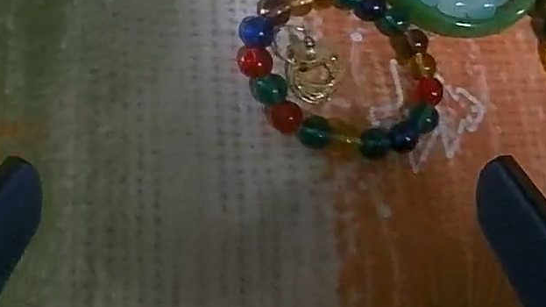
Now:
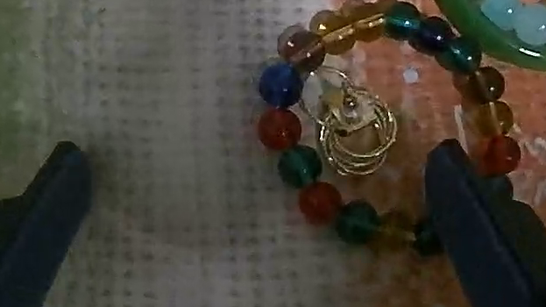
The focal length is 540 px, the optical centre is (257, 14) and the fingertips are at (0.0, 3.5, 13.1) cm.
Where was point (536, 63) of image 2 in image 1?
[455, 32]
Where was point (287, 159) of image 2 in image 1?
[261, 85]
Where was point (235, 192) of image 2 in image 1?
[223, 108]
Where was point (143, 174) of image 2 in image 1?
[152, 93]
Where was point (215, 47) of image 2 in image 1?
[210, 9]
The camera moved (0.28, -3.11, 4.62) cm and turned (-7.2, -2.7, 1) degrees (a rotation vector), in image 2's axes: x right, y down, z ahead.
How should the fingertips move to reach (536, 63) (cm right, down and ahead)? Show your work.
Match in image 1: (455, 32)
Lens distortion: noticeable, but triangulation still works here
Without the rotation = (455, 32) rotated by (7.2, 2.7, -1) degrees = (485, -40)
Disparity in y = -40 - 63 = -103 px
Pixels from centre = -40 - 14 = -54 px
Depth = (focal length · move down - pixels from centre · move ahead) / disparity = (540 · (-3.11) - (-54) · 4.62) / (-103) = (-1679.4 - (-249.48)) / (-103) = -1429.92 / (-103) = 13.9 cm
Right of the camera ≈ 8.0 cm
Down from the camera ≈ 1.4 cm
Offset = (right, down, depth) - fingertips = (8.0, 1.4, 13.9) - (0.0, 3.5, 13.1) = (8.0, -2.1, 0.8) cm
If I closed now, would that point be between the fingertips? no
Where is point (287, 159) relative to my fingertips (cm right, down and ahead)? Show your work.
Match in image 1: (261, 85)
Lens distortion: small
Without the rotation = (261, 85) rotated by (7.2, 2.7, -1) degrees = (287, 16)
Disparity in y = 16 - 159 = -143 px
Pixels from centre = 16 - 14 = 2 px
Depth = (focal length · move down - pixels from centre · move ahead) / disparity = (540 · (-3.11) - 2 · 4.62) / (-143) = (-1679.4 - 9.24) / (-143) = -1688.64 / (-143) = 11.8 cm
Right of the camera = (x - centre x) · depth / focal length = (287 - 257) · 11.8 / 540 = 0.7 cm
Down from the camera = (y - centre y) · depth / focal length = (159 - 14) · 11.8 / 540 = 3.2 cm
Offset = (right, down, depth) - fingertips = (0.7, 3.2, 11.8) - (0.0, 3.5, 13.1) = (0.7, -0.3, -1.3) cm
If I closed now, would that point be between the fingertips? yes
